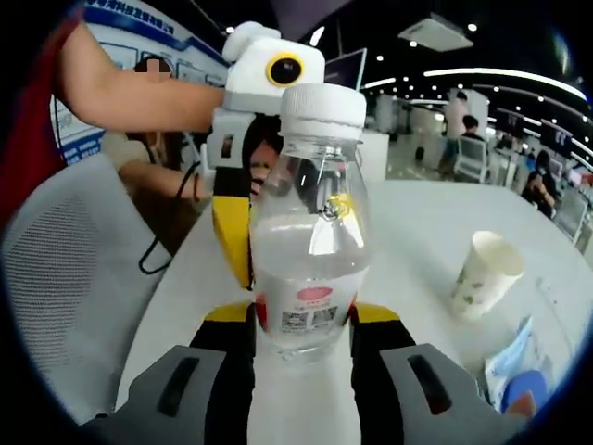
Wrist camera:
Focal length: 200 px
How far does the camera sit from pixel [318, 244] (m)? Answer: about 0.068 m
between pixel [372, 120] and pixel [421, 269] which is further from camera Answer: pixel [372, 120]
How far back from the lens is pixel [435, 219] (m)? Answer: about 0.316 m
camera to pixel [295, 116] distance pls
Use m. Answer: about 0.062 m
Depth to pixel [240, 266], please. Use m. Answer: about 0.091 m
